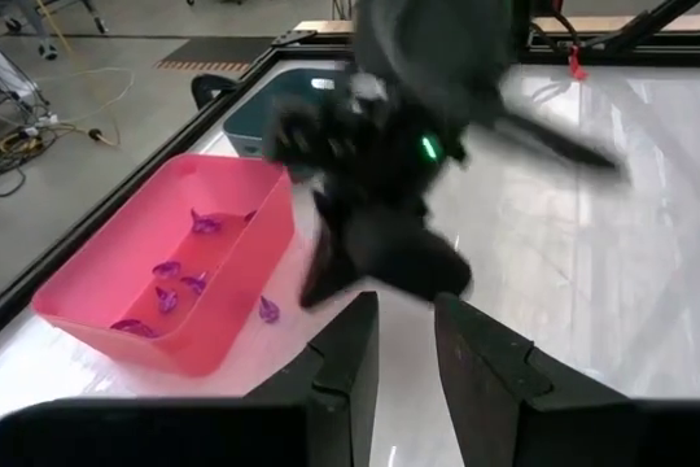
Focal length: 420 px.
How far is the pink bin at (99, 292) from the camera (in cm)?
34.7
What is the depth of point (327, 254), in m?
0.263
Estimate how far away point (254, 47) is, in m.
3.047
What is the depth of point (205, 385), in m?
0.297
